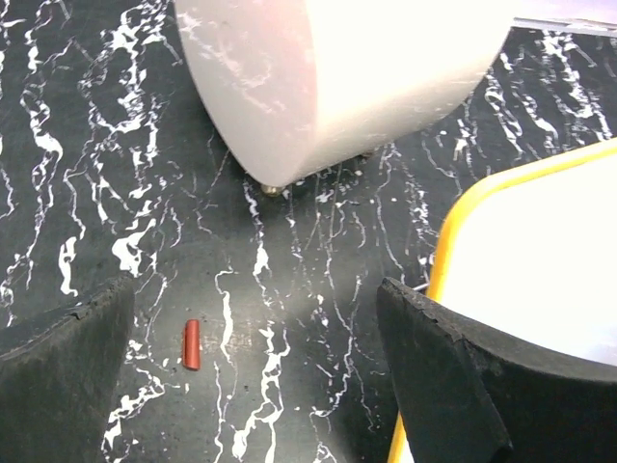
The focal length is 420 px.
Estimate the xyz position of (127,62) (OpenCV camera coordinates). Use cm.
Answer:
(-20.0, -18.8, 44.2)

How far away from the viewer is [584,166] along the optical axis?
211mm

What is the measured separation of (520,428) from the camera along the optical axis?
0.232 feet

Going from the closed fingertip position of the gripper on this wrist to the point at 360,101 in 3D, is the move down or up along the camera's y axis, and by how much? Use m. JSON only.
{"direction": "up", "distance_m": 0.102}

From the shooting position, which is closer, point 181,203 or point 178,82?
point 181,203

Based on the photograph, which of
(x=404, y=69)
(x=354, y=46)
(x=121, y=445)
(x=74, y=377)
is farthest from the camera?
(x=121, y=445)

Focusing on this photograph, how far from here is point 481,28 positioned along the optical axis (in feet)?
0.961

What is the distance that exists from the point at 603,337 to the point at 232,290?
313mm

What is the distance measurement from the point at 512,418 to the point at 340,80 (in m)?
0.216

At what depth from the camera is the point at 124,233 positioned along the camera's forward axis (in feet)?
1.226

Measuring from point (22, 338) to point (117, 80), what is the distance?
42.3 centimetres

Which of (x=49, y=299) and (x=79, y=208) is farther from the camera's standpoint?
(x=79, y=208)

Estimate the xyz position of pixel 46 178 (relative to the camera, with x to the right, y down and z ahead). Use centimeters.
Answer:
(-24.9, -5.0, 37.0)

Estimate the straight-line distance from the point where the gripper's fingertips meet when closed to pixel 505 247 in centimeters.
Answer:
13.4

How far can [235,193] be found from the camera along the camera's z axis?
0.422 meters

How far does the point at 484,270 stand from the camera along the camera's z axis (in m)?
0.218

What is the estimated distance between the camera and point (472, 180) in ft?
1.701

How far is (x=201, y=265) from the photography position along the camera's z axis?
15.15 inches

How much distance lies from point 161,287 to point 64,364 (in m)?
0.290

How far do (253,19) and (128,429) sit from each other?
0.322 meters

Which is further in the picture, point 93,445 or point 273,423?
point 273,423

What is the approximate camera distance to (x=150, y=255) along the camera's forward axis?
37.4 cm

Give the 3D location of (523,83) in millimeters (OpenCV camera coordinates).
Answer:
(295, -204, 610)

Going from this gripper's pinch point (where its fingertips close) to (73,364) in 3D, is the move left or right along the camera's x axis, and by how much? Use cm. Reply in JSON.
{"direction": "left", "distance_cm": 3.6}

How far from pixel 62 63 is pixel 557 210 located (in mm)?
466

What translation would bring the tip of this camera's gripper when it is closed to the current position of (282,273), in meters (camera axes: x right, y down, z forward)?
(-0.006, 0.022, 0.258)

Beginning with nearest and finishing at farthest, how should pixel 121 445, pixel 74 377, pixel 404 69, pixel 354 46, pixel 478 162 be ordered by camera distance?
pixel 74 377
pixel 354 46
pixel 404 69
pixel 121 445
pixel 478 162
